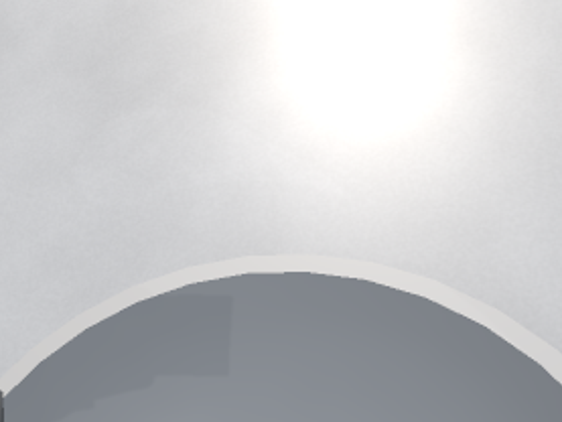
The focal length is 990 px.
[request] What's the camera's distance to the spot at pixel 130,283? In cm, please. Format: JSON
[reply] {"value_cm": 18.7}
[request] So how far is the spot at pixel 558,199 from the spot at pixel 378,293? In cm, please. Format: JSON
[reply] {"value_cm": 4.9}
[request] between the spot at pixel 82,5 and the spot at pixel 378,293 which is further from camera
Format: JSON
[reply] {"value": "spot at pixel 82,5"}
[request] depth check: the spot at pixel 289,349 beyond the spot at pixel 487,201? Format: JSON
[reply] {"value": false}
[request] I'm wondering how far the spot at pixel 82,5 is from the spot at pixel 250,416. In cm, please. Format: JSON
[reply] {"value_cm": 11.5}
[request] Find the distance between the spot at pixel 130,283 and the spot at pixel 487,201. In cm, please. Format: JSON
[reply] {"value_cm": 6.7}
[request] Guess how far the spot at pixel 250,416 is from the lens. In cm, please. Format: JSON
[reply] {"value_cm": 16.0}
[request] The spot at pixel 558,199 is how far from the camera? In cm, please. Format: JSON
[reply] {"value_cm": 18.0}
